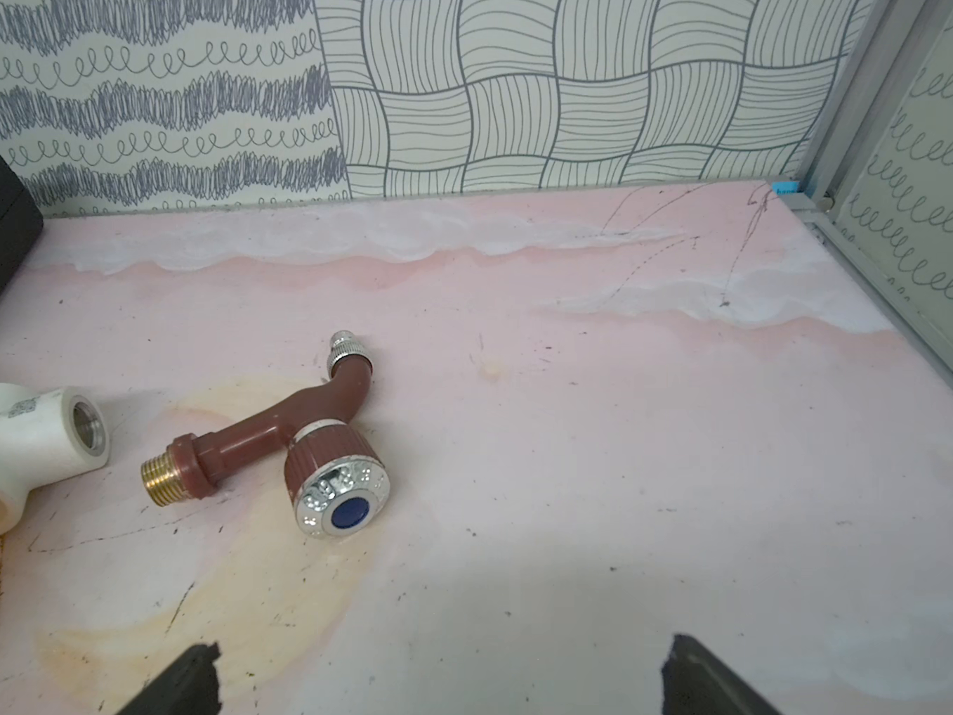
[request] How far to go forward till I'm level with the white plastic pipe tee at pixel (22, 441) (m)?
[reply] About 0.106 m.
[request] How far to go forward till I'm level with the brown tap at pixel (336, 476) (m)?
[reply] About 0.081 m.
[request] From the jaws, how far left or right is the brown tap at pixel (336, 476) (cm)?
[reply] Looks like 3.8 cm to the left.
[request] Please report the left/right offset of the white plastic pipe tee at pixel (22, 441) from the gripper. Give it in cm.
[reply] Just about 17.6 cm to the left.
